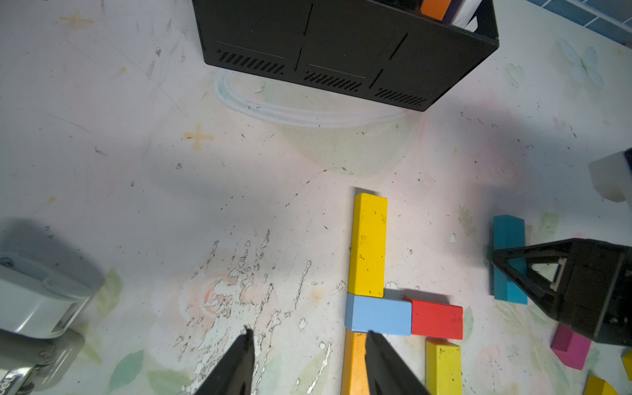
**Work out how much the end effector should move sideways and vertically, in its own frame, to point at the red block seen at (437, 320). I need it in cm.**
Right 12.3 cm, then down 10.0 cm.

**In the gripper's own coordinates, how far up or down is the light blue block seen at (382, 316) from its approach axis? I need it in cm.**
Down 8.5 cm.

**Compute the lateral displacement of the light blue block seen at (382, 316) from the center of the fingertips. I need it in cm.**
Right 6.5 cm.

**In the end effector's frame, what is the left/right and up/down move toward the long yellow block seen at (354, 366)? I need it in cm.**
Right 3.7 cm, then down 10.9 cm.

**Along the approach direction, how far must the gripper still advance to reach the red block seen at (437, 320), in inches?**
3.2 in.

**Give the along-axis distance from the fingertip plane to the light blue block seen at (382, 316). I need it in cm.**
7.4 cm.

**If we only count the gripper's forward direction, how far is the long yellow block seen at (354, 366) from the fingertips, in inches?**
1.9 in.

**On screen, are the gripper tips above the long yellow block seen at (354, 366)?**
Yes.

